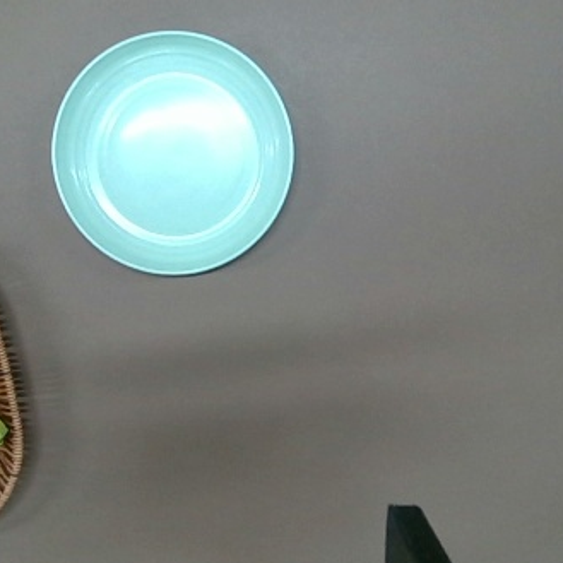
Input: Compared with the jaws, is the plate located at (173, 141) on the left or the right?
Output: left
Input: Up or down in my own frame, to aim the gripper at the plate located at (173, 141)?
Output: up
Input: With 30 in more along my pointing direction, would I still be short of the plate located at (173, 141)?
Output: no
